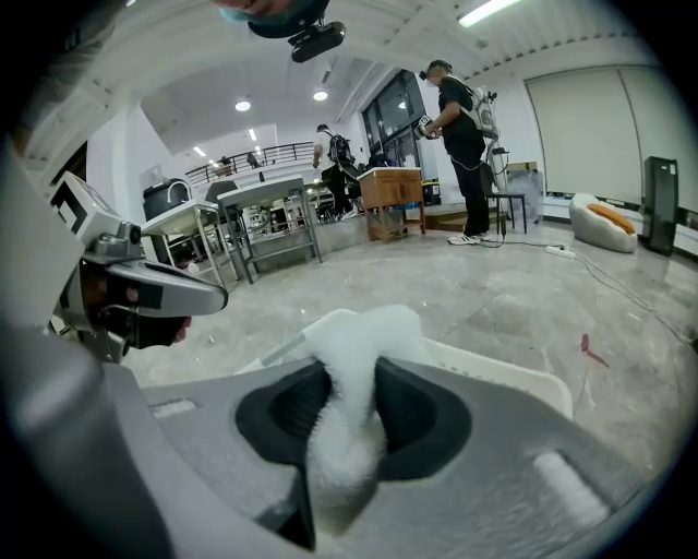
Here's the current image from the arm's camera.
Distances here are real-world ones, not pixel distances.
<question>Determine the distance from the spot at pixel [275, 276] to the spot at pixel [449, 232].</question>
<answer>201 centimetres</answer>
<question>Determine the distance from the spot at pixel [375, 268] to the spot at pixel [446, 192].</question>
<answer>374 centimetres</answer>
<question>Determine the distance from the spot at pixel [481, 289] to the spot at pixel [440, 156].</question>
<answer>435 centimetres</answer>
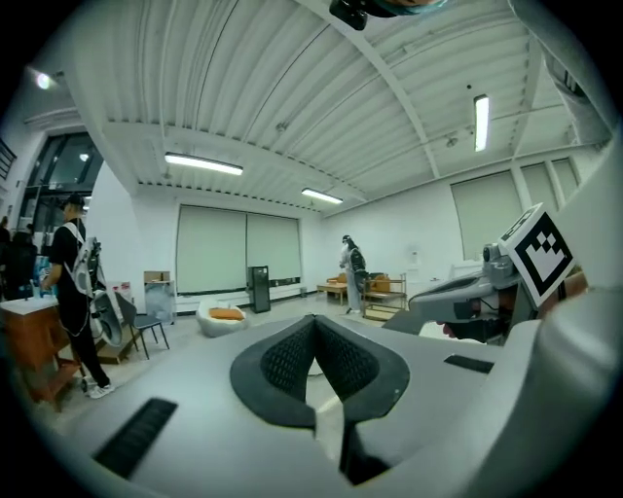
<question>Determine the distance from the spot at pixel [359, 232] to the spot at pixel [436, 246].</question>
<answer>218 centimetres</answer>
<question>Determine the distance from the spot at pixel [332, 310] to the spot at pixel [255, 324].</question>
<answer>163 centimetres</answer>
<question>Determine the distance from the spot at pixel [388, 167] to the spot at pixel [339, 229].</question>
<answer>266 centimetres</answer>
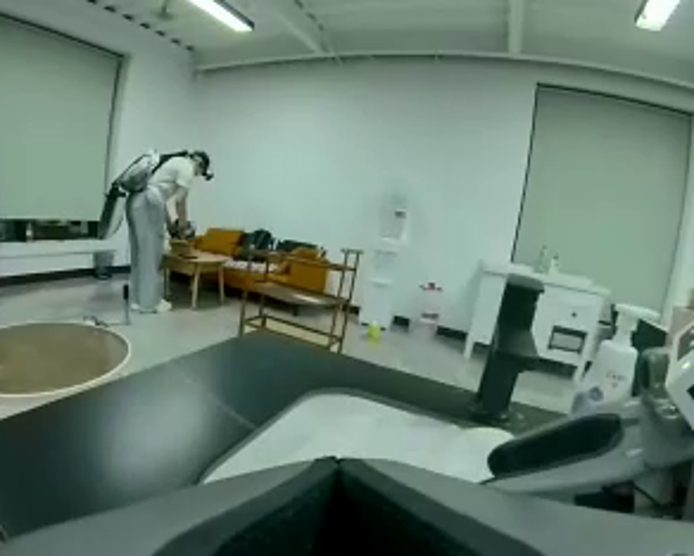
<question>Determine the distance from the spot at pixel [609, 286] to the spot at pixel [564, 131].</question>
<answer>150 centimetres</answer>
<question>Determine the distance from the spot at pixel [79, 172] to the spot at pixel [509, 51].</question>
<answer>458 centimetres</answer>
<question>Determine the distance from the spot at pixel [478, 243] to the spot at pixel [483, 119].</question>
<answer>118 centimetres</answer>
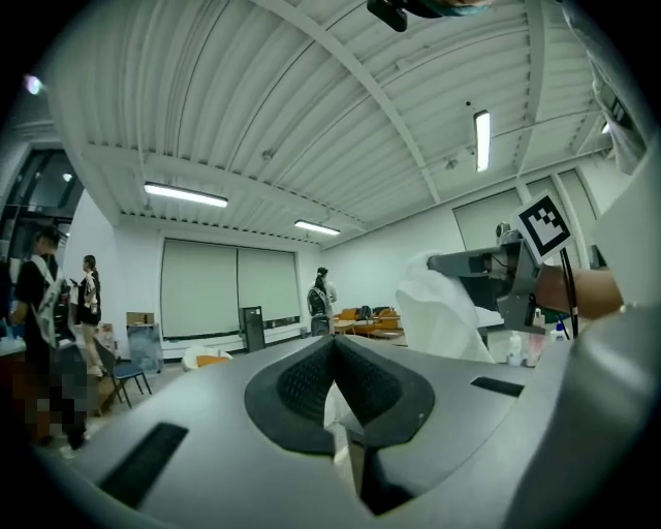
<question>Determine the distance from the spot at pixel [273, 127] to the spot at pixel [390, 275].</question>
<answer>375 centimetres</answer>
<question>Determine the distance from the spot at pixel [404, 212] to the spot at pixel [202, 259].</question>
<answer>494 centimetres</answer>
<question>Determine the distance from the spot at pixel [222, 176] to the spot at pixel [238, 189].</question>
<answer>30 centimetres</answer>
